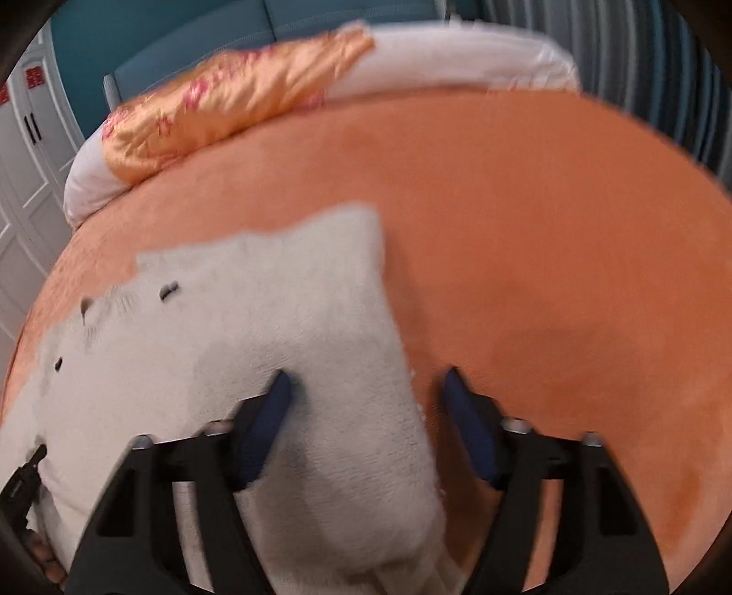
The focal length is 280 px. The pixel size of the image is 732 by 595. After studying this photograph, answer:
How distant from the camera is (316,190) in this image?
242mm

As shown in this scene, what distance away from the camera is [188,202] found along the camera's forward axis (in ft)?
1.021

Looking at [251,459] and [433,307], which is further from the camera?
[433,307]

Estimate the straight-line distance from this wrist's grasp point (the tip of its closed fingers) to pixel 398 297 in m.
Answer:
0.045

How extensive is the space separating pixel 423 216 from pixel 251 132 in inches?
19.71

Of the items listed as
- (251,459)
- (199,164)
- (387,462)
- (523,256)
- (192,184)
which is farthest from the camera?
(199,164)

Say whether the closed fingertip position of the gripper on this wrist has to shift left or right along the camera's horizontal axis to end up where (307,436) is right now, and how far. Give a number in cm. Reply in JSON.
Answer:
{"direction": "left", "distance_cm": 2.4}

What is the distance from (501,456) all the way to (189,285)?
0.206 m

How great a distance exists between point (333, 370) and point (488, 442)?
0.224ft

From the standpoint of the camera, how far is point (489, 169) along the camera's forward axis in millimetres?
226

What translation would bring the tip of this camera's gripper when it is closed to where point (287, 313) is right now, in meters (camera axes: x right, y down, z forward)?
(-0.040, -0.029, 0.008)

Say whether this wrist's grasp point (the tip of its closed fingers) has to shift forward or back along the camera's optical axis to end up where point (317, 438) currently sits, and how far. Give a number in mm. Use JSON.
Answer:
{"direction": "back", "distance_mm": 32}

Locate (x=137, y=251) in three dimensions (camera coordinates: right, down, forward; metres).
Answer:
(-0.291, -0.058, 0.267)

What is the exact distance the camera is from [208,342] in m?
0.139

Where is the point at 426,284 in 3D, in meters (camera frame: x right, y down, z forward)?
(0.033, -0.007, 0.152)

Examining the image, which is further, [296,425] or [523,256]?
[523,256]

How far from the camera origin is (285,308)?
0.140 m

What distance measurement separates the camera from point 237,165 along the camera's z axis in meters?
0.356

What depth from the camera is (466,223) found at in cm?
18.0

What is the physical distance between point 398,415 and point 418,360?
3.2 centimetres

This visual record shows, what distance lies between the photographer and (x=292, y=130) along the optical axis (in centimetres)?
41.3

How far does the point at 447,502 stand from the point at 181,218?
0.370m

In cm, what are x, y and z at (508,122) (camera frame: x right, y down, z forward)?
(21.1, -26.0, 31.9)

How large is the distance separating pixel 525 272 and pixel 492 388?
0.075m

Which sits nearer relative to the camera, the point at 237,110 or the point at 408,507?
the point at 408,507

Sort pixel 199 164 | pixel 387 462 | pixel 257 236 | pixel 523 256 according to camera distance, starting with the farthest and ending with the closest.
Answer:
pixel 199 164 > pixel 257 236 > pixel 523 256 > pixel 387 462

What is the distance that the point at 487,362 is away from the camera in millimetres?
118
